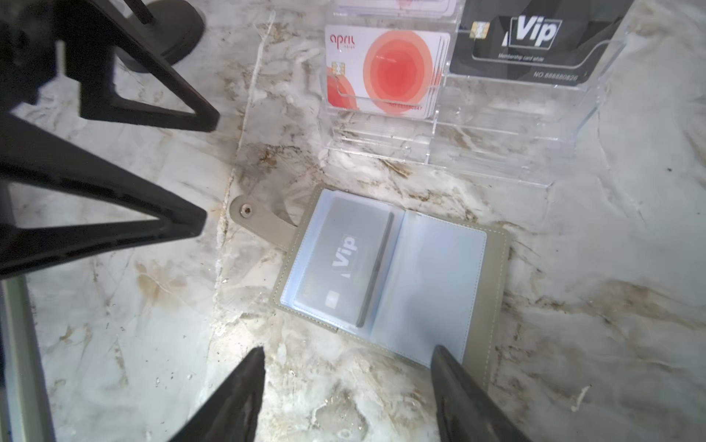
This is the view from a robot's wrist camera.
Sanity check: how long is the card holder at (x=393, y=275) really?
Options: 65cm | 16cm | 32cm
16cm
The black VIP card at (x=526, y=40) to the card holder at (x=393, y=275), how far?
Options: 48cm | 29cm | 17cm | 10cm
17cm
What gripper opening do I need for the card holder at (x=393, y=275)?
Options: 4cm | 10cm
10cm
